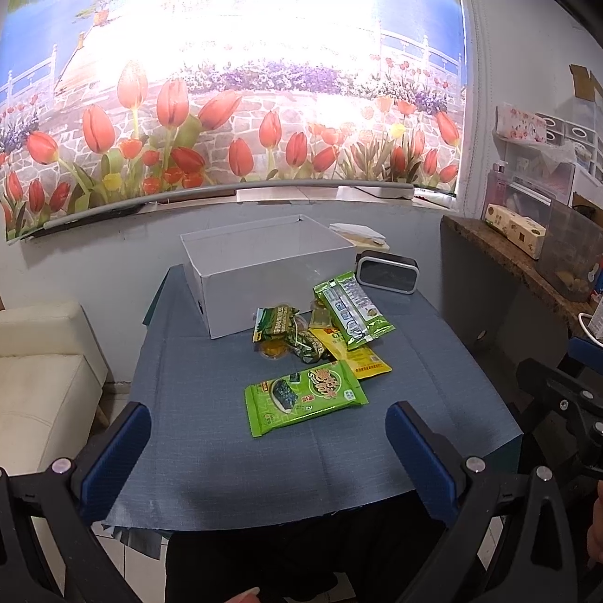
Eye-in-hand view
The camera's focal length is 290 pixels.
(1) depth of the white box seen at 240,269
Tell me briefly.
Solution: Close to 0.418 m.
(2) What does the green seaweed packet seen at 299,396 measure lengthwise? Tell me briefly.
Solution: Somewhere around 0.151 m.
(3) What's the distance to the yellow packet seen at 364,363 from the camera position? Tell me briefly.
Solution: Roughly 0.400 m.
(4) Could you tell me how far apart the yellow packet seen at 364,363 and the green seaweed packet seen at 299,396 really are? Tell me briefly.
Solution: About 0.115 m, straight-line.
